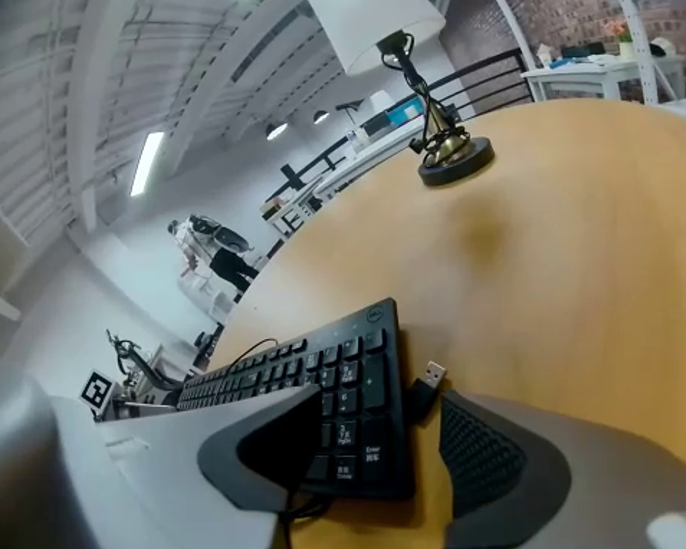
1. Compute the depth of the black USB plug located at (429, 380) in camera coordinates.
about 4.6 in
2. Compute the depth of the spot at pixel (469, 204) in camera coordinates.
about 8.8 in
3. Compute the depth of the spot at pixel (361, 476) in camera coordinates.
about 3.4 in
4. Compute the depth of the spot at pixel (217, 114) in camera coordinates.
about 147.9 in
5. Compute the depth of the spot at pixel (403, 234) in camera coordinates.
about 10.9 in
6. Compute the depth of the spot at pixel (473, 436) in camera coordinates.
about 2.3 in
